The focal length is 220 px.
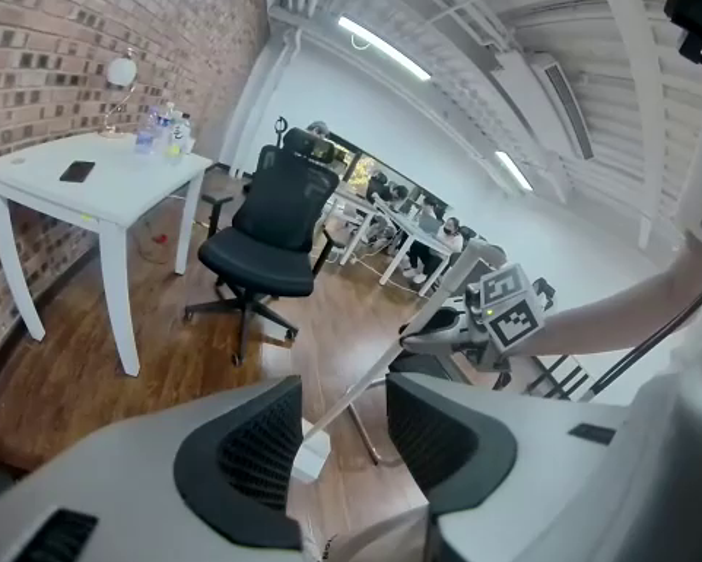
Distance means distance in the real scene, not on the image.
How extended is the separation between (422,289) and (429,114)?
2808 mm

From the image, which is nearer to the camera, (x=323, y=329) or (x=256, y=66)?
(x=323, y=329)

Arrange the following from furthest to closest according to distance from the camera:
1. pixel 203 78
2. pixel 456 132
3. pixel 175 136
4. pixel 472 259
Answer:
pixel 456 132 > pixel 203 78 > pixel 175 136 > pixel 472 259

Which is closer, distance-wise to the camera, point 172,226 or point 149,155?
point 149,155

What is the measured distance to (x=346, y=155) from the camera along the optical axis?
11.901 ft

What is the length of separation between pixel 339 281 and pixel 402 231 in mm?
1940

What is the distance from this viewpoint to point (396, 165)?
3.89 meters

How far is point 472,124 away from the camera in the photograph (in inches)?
129.11

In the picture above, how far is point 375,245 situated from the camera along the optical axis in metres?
3.72

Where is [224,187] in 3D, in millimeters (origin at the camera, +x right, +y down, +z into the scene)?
(-1718, -1249, 2561)

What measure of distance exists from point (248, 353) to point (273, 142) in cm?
332.1

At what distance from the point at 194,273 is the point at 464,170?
17.361ft

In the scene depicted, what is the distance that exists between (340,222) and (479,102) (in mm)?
3180

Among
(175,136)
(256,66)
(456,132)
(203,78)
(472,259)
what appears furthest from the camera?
(456,132)

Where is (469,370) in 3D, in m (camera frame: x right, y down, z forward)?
(1.275, 0.976, 2.183)

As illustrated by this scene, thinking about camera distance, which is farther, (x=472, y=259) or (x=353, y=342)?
(x=353, y=342)

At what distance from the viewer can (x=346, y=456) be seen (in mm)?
919

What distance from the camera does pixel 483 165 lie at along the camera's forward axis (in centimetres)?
379.6

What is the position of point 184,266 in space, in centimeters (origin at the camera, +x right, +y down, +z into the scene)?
(-105.0, -7.6, 118.7)

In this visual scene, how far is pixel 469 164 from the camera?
13.911 ft

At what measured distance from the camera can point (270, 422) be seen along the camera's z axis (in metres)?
0.08

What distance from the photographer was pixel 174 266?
47.67 inches

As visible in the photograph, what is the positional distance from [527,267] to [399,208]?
302.8cm
